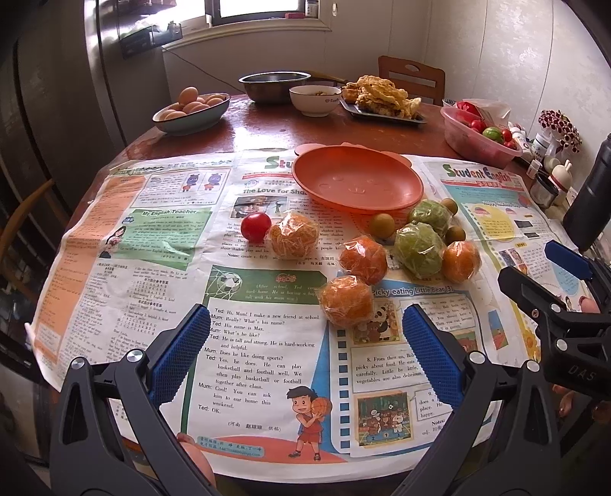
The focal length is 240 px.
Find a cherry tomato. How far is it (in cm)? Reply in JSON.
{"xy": [256, 227], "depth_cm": 21.0}
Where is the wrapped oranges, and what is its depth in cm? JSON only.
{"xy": [346, 301], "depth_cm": 15.3}
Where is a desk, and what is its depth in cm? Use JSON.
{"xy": [267, 126], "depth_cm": 41.8}
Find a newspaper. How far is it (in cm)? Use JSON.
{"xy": [264, 363], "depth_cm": 15.1}
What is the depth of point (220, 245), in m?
0.22
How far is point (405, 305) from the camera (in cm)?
18.2
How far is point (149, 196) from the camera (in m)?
0.28
